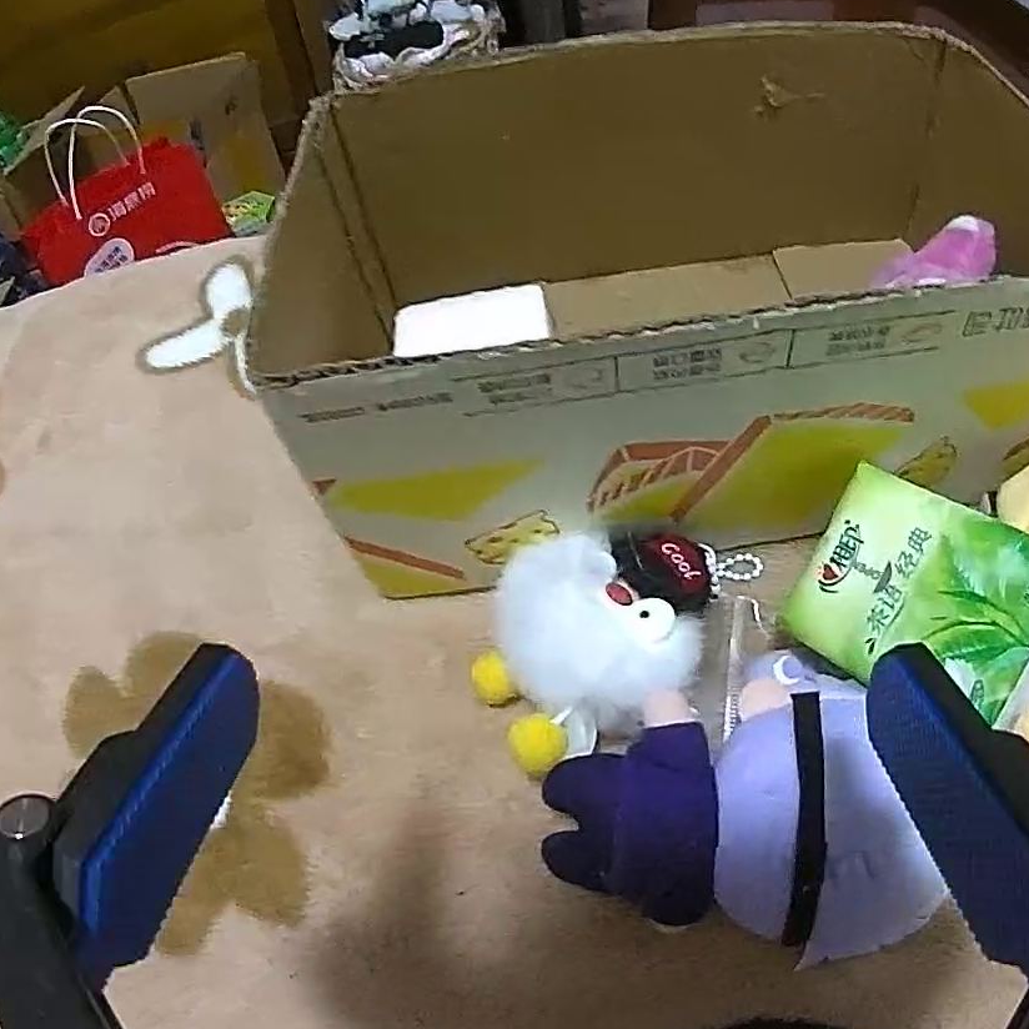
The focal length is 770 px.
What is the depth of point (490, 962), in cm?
17.2
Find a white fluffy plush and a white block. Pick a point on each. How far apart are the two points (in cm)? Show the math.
White fluffy plush: at (595, 640), depth ≈ 19.4 cm
White block: at (470, 317), depth ≈ 24.1 cm
Difference across the image ≈ 9.7 cm
Depth difference = 24.1 - 19.4 = 4.7 cm
Total distance = √(difference across the image² + depth difference²) = √(9.7² + 4.7²) = 10.8 cm
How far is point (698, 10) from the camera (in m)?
1.55
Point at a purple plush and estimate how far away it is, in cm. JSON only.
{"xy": [776, 821], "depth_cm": 15.0}
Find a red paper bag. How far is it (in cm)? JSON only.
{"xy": [126, 221], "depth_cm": 76.5}
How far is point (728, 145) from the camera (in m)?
0.28
